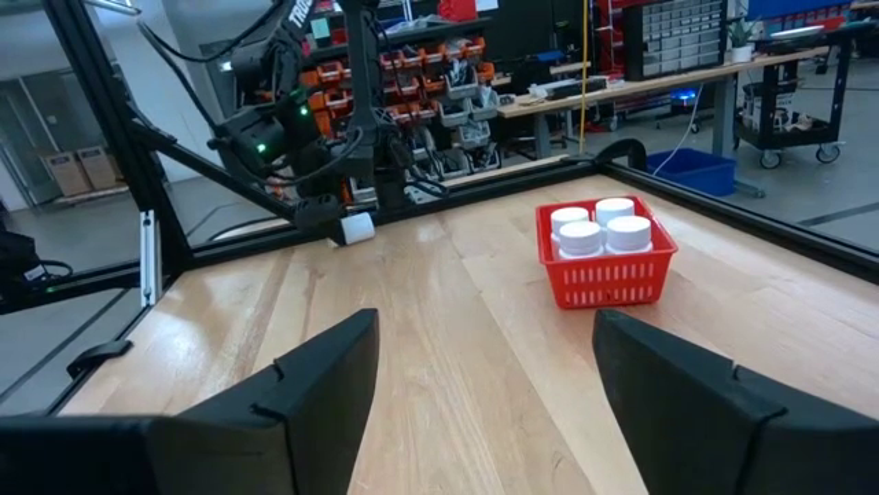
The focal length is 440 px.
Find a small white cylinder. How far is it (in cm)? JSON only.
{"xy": [626, 227], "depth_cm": 38.8}
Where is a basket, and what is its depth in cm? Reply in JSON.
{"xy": [614, 279], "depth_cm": 39.1}
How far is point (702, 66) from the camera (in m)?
2.468
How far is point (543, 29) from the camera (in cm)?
436.8
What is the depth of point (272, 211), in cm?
70.2
